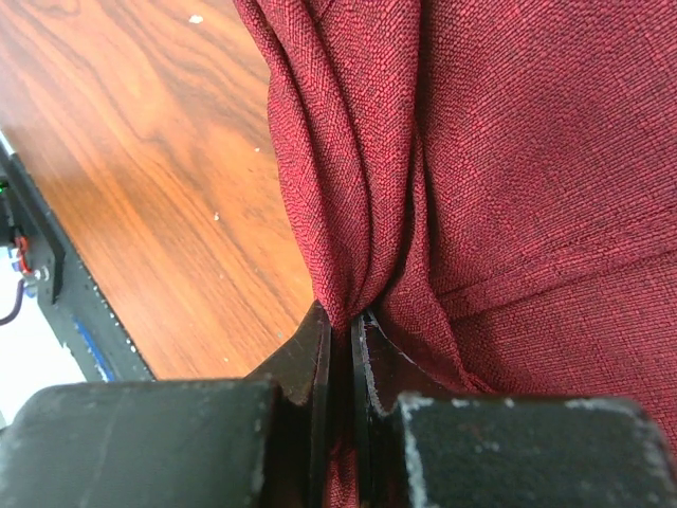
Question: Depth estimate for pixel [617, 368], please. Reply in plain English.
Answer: From the lens, pixel [617, 368] is about 10.6 centimetres away.

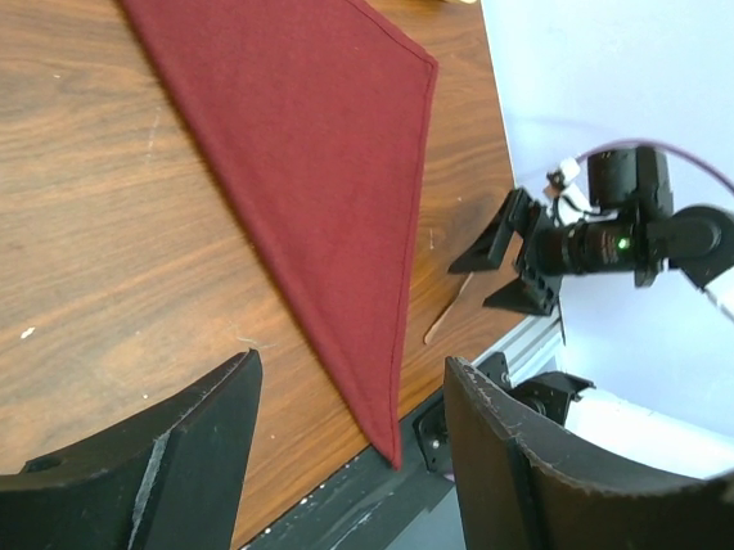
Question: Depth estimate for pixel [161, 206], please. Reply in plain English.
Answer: From the lens, pixel [161, 206] is about 37.8 centimetres away.

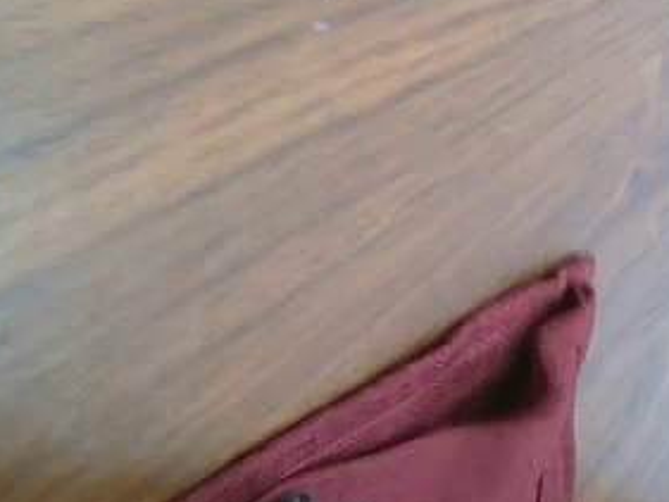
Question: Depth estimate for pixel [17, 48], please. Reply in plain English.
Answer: From the lens, pixel [17, 48] is about 9.9 centimetres away.

